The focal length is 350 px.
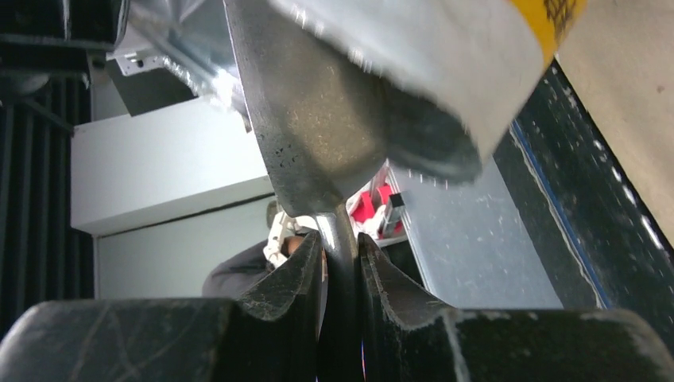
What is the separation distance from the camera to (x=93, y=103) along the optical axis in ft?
10.169

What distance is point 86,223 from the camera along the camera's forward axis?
2619mm

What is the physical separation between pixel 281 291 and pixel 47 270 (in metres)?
3.083

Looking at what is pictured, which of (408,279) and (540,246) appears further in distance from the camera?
(540,246)

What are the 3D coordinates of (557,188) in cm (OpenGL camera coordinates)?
(15.9, 0.6, -25.5)

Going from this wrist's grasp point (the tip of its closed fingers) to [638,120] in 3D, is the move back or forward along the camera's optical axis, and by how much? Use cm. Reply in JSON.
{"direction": "forward", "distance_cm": 3.6}

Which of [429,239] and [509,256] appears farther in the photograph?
[429,239]

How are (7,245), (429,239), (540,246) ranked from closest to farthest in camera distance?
(540,246) → (429,239) → (7,245)

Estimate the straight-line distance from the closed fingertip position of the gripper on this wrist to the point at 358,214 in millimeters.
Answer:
847

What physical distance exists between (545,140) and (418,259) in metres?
0.506

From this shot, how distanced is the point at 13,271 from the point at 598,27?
2895 mm

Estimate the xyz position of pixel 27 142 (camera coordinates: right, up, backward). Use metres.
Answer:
(-2.242, 0.375, -2.418)

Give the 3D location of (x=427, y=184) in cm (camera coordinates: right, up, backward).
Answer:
(13.2, 1.8, -54.6)

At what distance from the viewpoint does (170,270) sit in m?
2.740

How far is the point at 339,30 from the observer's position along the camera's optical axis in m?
0.089

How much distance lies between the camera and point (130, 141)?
281.0 centimetres

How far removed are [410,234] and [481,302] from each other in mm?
290

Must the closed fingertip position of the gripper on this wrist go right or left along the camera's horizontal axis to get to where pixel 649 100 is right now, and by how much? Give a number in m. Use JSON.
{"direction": "right", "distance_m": 0.160}

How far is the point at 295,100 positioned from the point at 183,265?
3006 mm

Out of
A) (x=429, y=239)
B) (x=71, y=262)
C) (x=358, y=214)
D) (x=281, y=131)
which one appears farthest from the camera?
(x=71, y=262)

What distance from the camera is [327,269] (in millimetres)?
112

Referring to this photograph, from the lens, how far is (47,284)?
2.318m

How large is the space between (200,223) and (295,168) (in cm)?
302.2

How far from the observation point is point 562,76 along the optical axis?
0.743ft

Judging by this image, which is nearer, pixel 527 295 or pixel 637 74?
pixel 637 74

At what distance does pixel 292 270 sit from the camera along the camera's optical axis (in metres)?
0.098

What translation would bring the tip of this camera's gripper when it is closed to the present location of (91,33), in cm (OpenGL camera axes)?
(-13.0, 11.1, -3.0)
